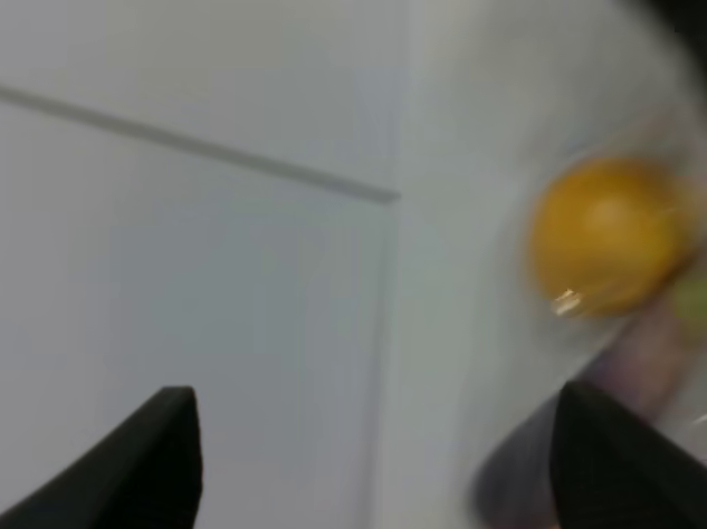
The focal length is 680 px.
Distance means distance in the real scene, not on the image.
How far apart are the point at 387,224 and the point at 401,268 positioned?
0.051 metres

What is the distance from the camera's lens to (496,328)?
1.539 feet

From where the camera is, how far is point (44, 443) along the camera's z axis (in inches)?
18.79

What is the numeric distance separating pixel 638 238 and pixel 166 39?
43.6cm

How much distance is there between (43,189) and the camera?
51.0cm

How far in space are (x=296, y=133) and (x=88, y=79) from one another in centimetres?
17.8

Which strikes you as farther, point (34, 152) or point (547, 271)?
point (34, 152)

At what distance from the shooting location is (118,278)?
1.711ft

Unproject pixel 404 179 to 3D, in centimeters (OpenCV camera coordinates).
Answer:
(4.8, -8.1, 64.0)

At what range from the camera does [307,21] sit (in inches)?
25.19

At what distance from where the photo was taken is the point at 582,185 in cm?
32.0

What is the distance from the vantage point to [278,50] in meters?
0.623

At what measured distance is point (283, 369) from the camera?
1.854 ft

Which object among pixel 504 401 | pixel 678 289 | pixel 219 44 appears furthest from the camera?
pixel 219 44

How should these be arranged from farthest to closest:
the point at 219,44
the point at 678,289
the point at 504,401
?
the point at 219,44, the point at 504,401, the point at 678,289

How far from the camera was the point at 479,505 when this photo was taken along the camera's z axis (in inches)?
13.92

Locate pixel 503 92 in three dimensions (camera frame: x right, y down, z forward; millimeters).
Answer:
(114, -132, 520)

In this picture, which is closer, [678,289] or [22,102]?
[678,289]

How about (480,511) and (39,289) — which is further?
(39,289)

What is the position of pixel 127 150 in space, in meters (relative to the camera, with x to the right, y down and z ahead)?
(-0.180, -0.091, 0.544)

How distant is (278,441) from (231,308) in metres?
0.114

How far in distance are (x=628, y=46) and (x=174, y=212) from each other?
0.351m

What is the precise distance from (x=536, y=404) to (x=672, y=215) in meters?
0.160
